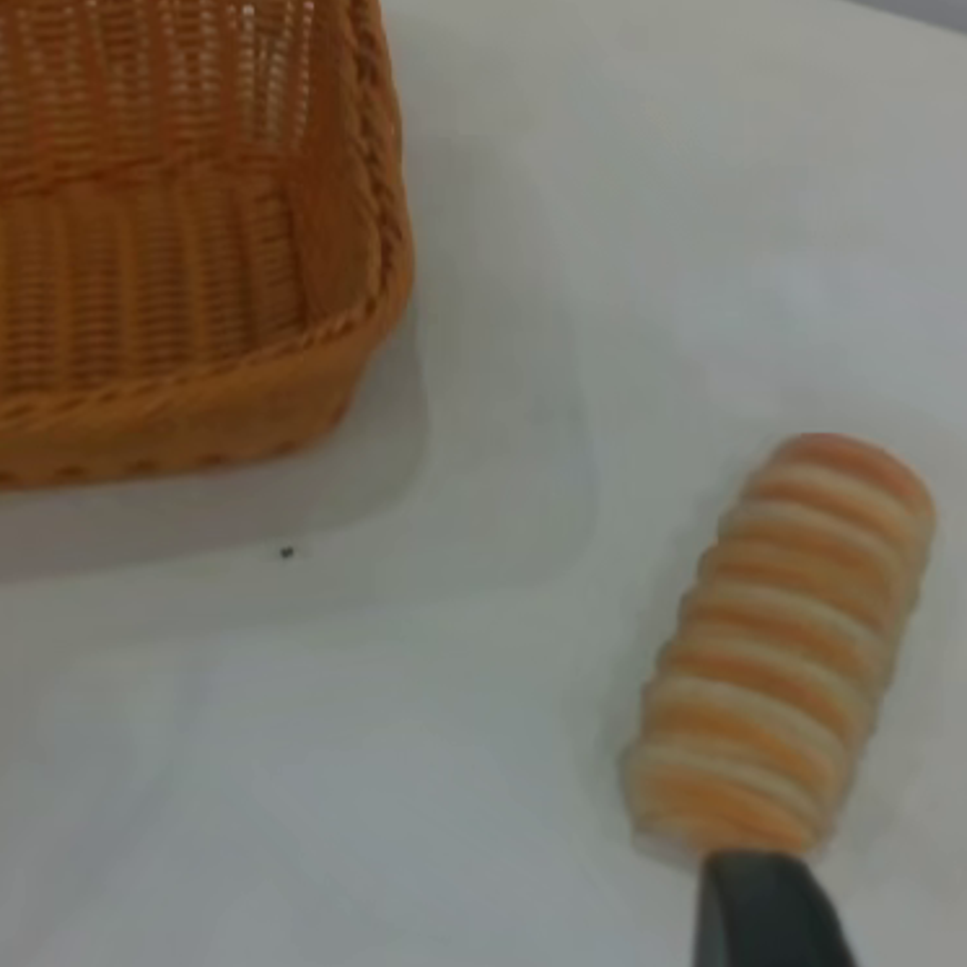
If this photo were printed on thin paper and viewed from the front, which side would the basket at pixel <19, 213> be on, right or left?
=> Left.
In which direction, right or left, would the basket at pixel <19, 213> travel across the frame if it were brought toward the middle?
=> Right.
